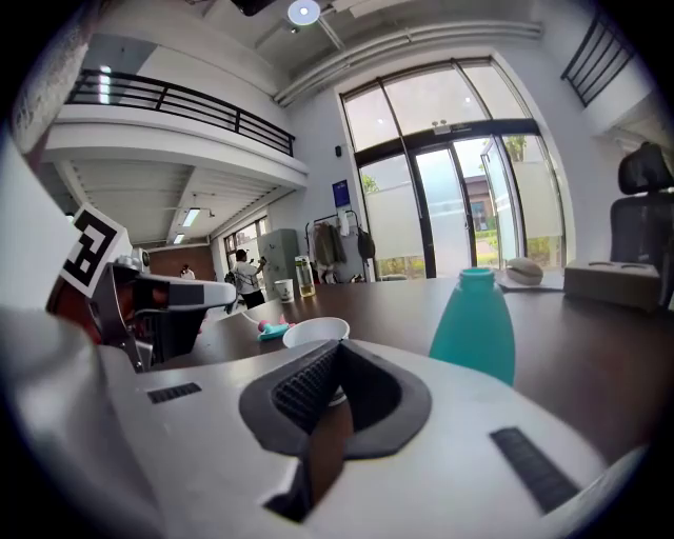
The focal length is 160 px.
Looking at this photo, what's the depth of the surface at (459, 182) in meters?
1.93
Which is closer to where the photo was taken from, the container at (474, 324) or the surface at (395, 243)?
container at (474, 324)
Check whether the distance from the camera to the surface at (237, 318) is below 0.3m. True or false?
False.
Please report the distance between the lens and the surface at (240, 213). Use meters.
4.24
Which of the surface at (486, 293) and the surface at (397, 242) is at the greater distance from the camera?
surface at (397, 242)
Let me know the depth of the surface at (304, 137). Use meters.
2.82
